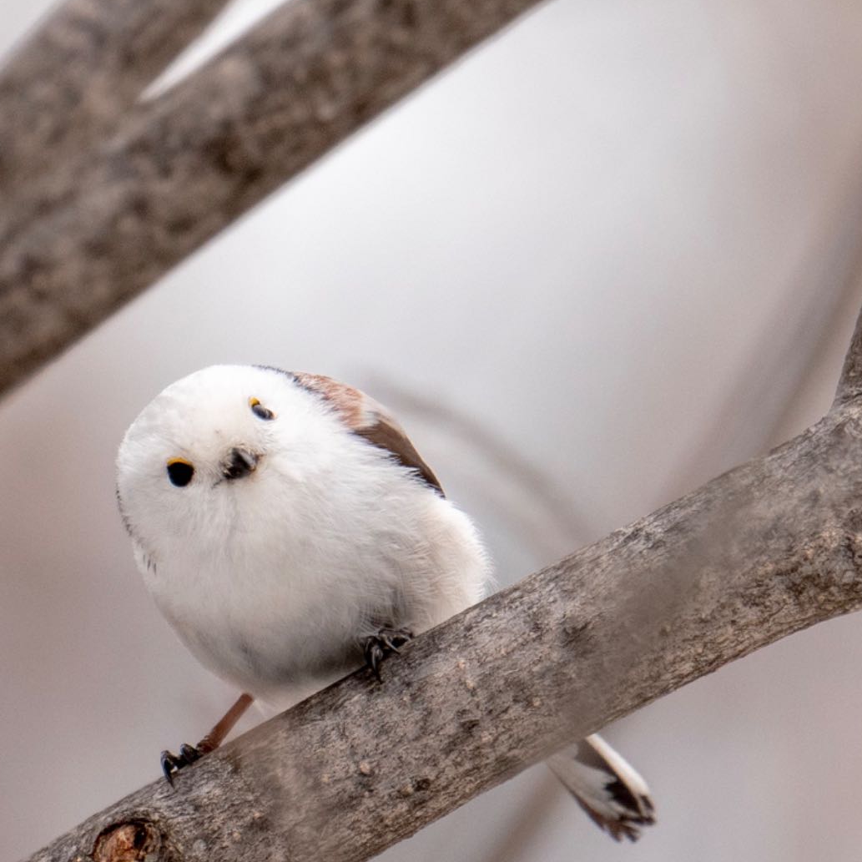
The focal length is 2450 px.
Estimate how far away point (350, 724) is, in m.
0.282
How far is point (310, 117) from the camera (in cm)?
36.2
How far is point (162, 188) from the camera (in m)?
0.362
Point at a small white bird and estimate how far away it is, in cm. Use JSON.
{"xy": [306, 549], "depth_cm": 30.3}
